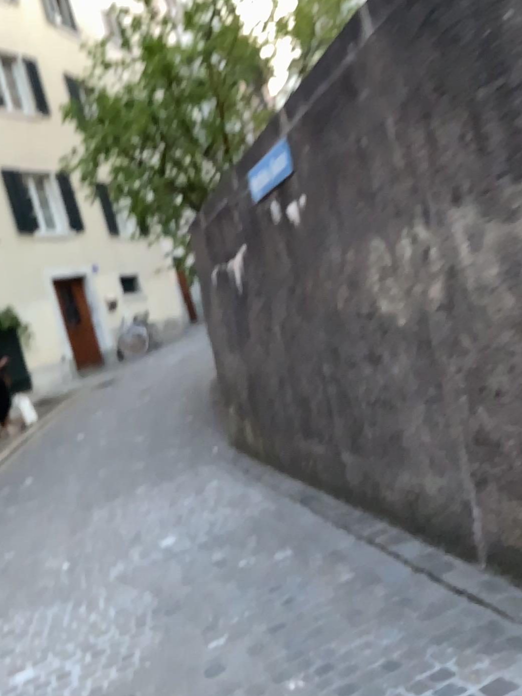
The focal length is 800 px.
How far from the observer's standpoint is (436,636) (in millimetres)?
3020

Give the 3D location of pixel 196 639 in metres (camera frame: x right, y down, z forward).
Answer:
(-0.28, 1.27, 3.60)

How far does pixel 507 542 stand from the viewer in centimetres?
321

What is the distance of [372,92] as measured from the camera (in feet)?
11.5

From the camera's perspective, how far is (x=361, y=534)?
426 centimetres

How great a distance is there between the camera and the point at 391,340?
12.6ft

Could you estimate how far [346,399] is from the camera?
4525 mm

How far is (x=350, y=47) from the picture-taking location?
144 inches

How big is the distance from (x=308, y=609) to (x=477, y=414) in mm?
1132

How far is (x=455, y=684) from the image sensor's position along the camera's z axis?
2.67 metres

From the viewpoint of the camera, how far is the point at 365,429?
436 cm

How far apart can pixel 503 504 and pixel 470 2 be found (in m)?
1.87

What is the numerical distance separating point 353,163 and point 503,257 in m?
1.19

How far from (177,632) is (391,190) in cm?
221

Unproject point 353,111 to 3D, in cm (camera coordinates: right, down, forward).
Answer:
(44, -111, 372)

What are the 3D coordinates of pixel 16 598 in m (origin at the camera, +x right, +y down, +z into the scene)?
(-1.44, 1.47, 4.84)
